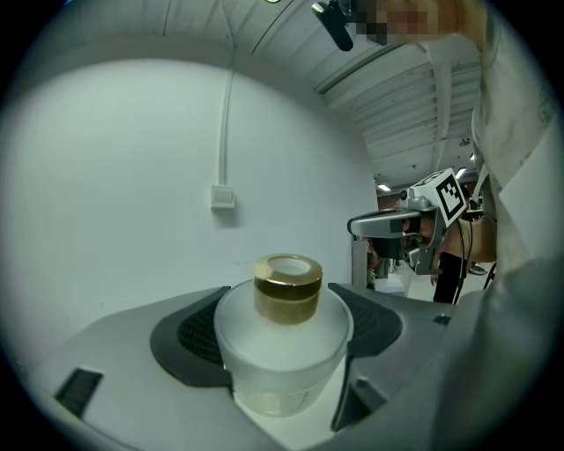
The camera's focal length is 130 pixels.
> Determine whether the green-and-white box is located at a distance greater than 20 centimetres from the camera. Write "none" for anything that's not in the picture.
none
